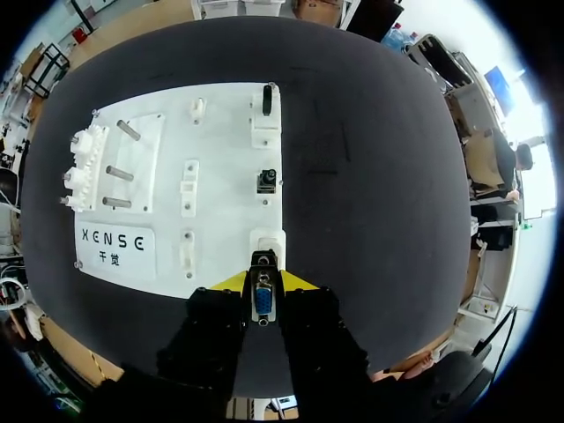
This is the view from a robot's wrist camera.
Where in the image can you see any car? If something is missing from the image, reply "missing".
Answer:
missing
